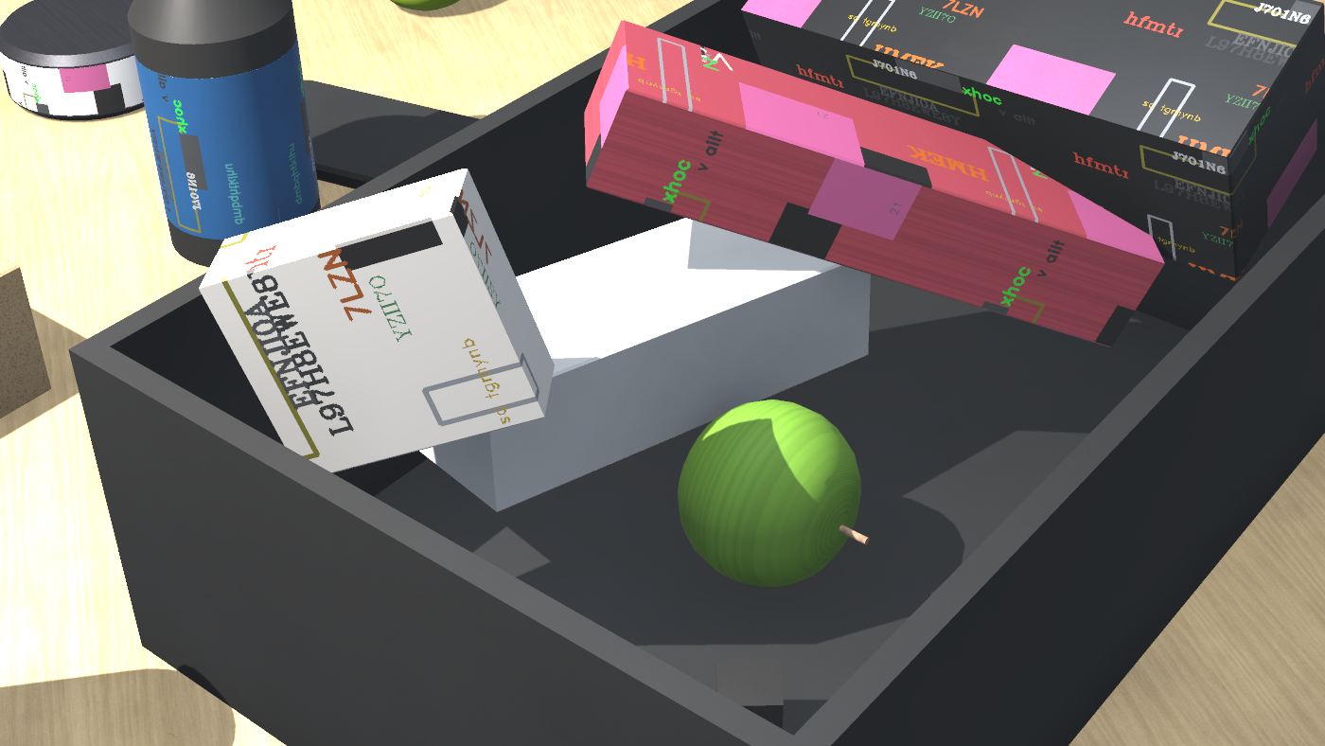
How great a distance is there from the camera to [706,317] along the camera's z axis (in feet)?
1.960

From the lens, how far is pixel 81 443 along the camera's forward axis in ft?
2.276

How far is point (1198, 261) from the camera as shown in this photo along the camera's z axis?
0.632m

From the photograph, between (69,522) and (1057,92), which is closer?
(1057,92)

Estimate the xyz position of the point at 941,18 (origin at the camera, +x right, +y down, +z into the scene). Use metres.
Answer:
(0.097, -0.123, 0.643)

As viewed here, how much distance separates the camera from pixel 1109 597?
544mm

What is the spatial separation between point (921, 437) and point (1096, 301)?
9.0cm

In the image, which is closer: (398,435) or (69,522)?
(398,435)

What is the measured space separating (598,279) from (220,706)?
7.28 inches

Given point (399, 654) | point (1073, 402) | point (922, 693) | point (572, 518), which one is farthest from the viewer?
point (1073, 402)

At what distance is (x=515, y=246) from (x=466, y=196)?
16.1cm

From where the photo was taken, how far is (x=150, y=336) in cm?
54.8

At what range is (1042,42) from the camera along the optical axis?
2.047 ft

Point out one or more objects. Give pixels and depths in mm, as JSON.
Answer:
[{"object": "box", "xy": [1094, 97], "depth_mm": 605}]

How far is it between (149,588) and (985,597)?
10.71 inches

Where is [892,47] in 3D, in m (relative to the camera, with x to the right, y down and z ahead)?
(0.080, -0.113, 0.642)

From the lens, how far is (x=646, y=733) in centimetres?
43.6

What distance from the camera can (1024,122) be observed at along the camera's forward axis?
0.626 metres
